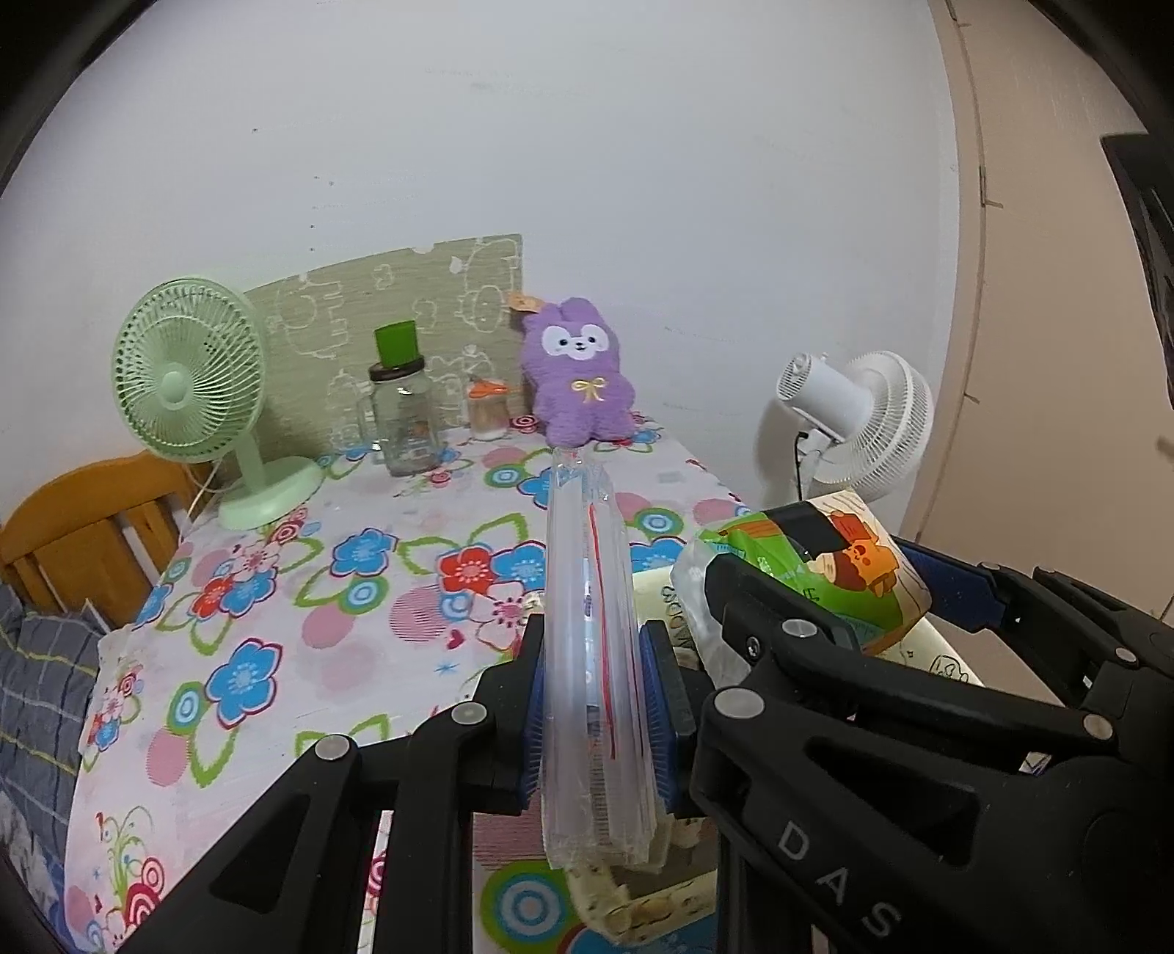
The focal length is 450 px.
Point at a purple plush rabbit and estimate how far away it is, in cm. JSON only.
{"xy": [585, 398], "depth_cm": 55.5}
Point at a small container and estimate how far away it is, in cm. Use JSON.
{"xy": [405, 432], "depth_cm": 50.2}
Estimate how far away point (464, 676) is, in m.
0.286
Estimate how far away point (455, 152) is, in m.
0.450
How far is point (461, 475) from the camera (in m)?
0.529
